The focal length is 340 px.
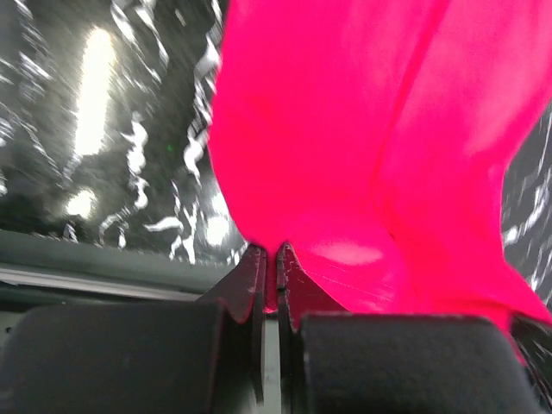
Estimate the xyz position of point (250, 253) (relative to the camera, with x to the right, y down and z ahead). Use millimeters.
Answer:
(-10, 17, 132)

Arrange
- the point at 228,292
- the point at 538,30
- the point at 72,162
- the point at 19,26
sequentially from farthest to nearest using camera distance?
1. the point at 538,30
2. the point at 72,162
3. the point at 19,26
4. the point at 228,292

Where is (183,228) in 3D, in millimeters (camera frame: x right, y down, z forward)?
(-64, 13, 227)

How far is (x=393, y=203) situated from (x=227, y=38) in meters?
0.151

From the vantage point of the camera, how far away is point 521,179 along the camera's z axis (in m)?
0.278

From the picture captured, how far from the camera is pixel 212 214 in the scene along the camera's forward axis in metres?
0.228

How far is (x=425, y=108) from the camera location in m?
0.222

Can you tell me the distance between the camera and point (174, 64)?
0.615 feet

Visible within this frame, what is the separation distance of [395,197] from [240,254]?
4.64 inches

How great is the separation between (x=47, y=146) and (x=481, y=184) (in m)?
0.290

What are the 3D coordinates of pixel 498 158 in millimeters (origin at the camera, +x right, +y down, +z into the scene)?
(165, -39, 248)

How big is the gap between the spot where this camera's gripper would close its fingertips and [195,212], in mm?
94

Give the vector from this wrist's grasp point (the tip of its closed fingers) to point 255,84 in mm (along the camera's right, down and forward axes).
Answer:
(-10, -92, 43)

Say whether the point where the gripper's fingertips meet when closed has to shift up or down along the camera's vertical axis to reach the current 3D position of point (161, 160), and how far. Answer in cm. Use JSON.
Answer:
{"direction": "up", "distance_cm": 5.0}

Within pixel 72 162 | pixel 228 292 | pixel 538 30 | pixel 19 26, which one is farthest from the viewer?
pixel 538 30

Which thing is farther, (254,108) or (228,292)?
(254,108)

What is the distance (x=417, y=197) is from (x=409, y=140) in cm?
4.2

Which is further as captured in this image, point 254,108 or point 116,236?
point 116,236

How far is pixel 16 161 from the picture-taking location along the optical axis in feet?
0.619

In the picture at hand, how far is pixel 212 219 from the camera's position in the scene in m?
0.230

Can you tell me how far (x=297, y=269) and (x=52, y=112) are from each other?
0.167m

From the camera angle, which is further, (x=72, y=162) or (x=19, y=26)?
(x=72, y=162)

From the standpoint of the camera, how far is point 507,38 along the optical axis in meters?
0.216

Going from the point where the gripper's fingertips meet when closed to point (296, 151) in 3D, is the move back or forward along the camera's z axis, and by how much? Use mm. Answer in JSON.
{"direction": "forward", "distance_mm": 53}

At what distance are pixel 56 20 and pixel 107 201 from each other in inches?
3.91

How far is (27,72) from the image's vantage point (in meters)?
0.174

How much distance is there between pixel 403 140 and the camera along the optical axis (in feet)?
0.740
